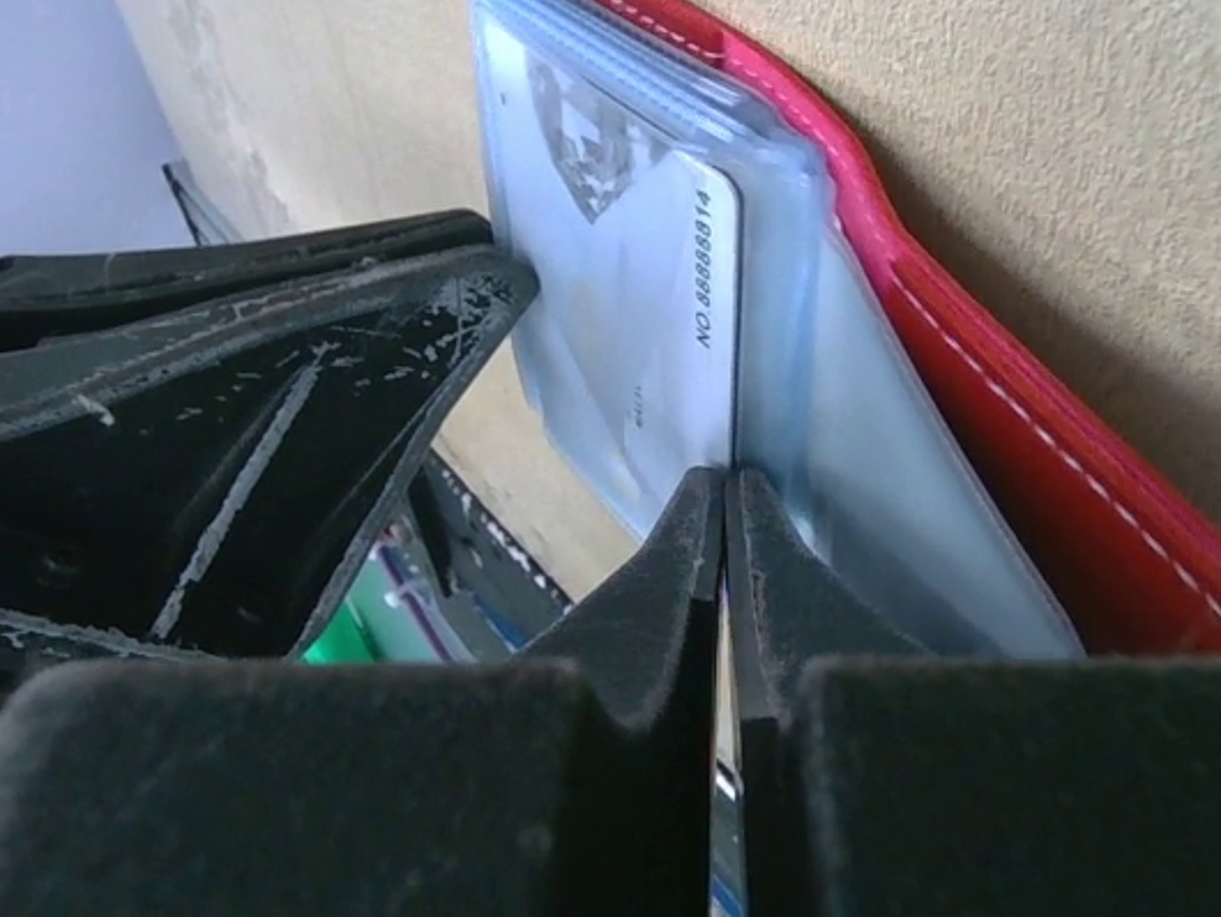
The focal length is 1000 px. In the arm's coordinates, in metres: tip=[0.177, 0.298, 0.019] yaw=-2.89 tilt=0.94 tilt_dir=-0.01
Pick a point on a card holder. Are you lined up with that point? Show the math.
Card holder: pixel (1153, 584)
Where the gripper would land if lowered straight down: (780, 452)
Gap right in the picture ≈ 0.063 m
Gap up in the picture ≈ 0.035 m (measured parallel to the ground, though from here the point appears below the landing spot)
Picture right, in the arm's axes = (cos(yaw), sin(yaw)) = (cos(-2.89), sin(-2.89)) = (-0.969, -0.249)
Picture up, in the arm's axes = (-sin(yaw), cos(yaw)) = (0.249, -0.969)
Move = gap right · picture right + gap up · picture up = 0.063 · (-0.969, -0.249) + 0.035 · (0.249, -0.969) = (-0.052, -0.050) m
New position = tip + move = (0.177, 0.298) + (-0.052, -0.050) = (0.125, 0.248) m
Length of the move = √((-0.052)² + (-0.050)²) = 0.072 m
Lined up (within 0.02 m)? 0.072 ≥ 0.02, so no
